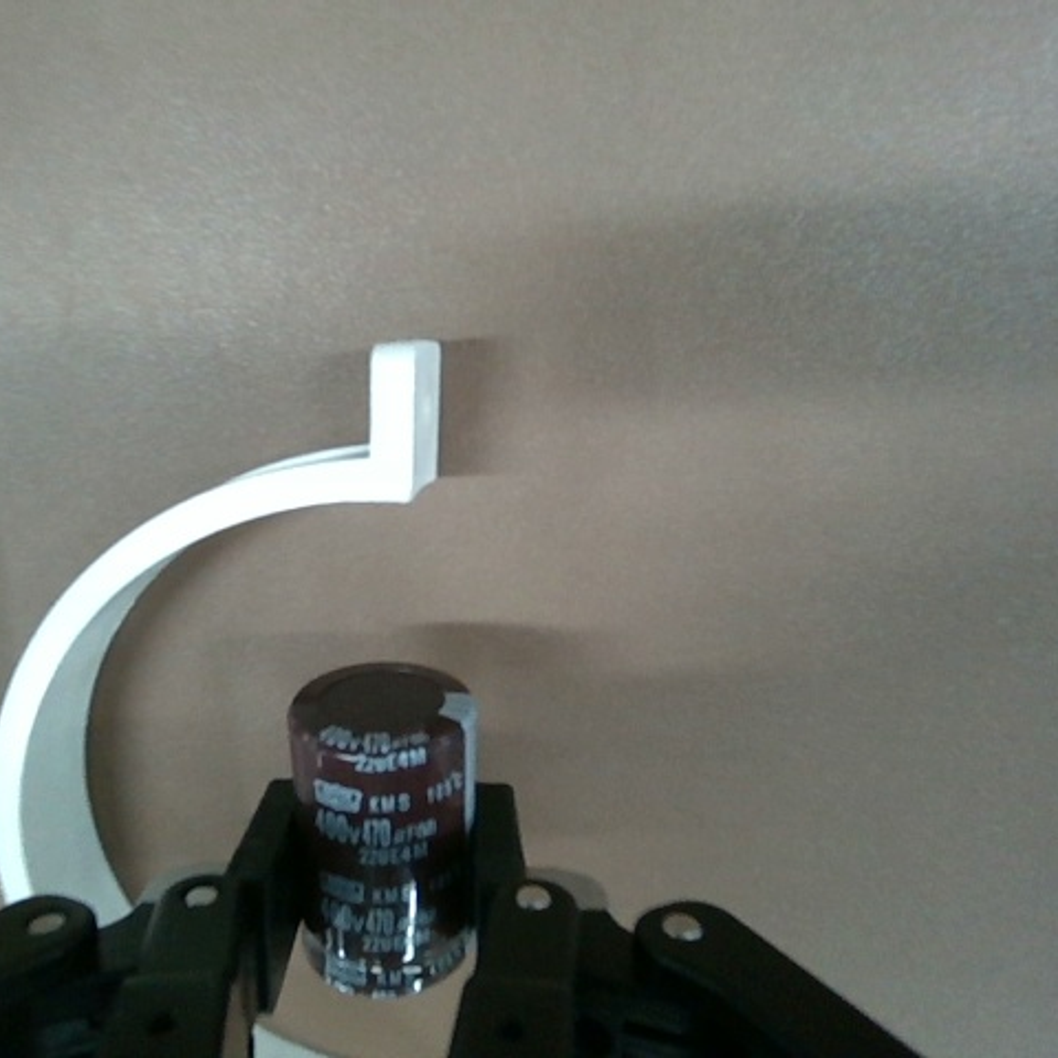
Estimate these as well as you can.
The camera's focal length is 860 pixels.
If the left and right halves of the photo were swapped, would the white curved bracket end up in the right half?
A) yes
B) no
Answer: A) yes
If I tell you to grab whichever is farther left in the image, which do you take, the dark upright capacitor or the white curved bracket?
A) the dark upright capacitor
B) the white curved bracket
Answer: B) the white curved bracket
